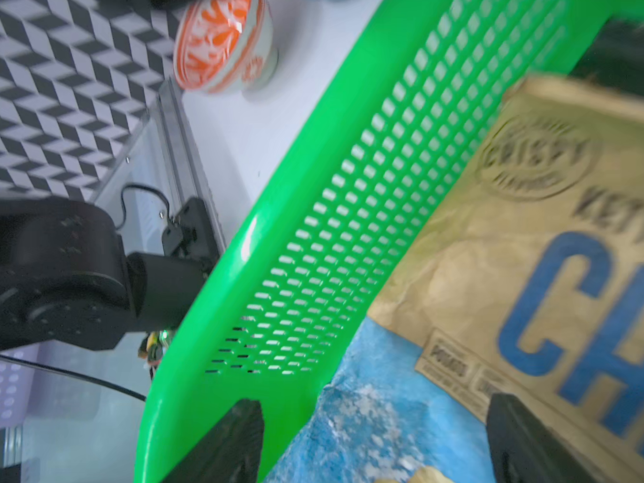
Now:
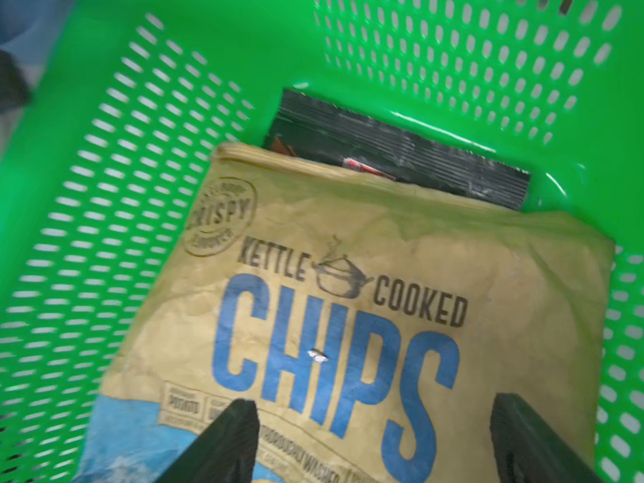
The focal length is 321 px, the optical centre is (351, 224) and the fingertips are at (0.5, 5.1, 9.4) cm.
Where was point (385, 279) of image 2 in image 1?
out of view
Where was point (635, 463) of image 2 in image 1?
out of view
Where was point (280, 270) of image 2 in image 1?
out of view
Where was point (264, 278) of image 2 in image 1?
[610, 245]
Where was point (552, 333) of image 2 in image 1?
out of view
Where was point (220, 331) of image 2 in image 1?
[526, 295]
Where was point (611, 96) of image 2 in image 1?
out of view
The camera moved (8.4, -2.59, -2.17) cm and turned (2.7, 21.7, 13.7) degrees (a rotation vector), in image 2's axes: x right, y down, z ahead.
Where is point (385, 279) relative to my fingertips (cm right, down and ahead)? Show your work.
In image 1: out of view, so can't triangulate
Depth ≈ 15.2 cm
Right of the camera ≈ 1.6 cm
Down from the camera ≈ 2.4 cm
Offset = (right, down, depth) − fingertips = (1.6, 2.4, 15.2) − (0.5, 5.1, 9.4) = (1.1, -2.7, 5.8) cm
Between the fingers? no
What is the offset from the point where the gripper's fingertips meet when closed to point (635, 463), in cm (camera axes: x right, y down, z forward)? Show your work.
In image 1: out of view, so can't triangulate
Depth ≈ 12.8 cm
Right of the camera ≈ 11.4 cm
Down from the camera ≈ 9.0 cm
Offset = (right, down, depth) − fingertips = (11.4, 9.0, 12.8) − (0.5, 5.1, 9.4) = (10.9, 3.9, 3.4) cm
Between the fingers? no
